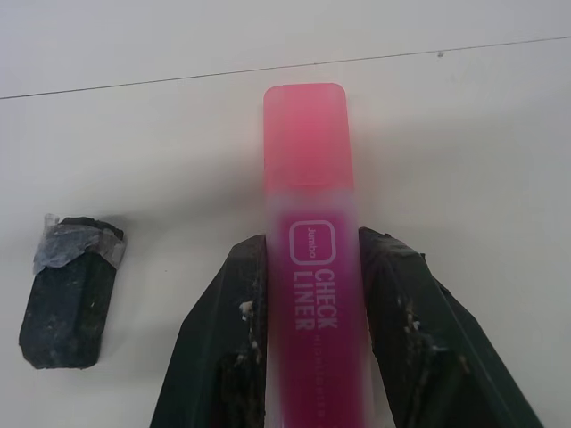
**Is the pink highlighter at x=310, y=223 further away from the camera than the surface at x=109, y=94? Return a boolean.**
false

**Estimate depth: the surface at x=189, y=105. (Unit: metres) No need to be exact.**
0.12 metres

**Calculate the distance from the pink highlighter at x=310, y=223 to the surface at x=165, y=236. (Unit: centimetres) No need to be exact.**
5 centimetres

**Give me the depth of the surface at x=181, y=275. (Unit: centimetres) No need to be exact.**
10 centimetres

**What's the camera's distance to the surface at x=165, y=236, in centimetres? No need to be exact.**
10 centimetres

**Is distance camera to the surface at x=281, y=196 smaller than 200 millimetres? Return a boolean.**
true

